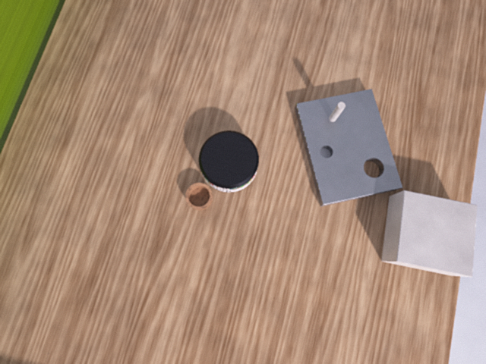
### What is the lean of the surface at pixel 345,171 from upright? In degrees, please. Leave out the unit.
90

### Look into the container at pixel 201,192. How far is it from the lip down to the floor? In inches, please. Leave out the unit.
0.5

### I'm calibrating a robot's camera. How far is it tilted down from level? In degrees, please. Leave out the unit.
78

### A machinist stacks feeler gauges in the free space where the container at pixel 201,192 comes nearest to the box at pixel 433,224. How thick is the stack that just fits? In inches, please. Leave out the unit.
10.0

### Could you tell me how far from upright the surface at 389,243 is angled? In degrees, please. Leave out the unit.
0

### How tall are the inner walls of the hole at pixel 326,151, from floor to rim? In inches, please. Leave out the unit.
0.5

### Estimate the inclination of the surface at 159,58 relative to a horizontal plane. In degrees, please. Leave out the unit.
0

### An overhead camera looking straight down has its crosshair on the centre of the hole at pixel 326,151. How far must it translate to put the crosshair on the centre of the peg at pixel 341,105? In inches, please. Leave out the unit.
2.1

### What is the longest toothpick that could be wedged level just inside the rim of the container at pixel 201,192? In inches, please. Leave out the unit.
1.2

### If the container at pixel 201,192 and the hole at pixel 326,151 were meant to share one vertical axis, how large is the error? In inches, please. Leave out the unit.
7.7

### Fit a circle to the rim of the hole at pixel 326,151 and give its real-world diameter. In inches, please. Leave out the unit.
0.8

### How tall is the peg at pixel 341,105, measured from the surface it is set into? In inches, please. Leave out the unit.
1.9

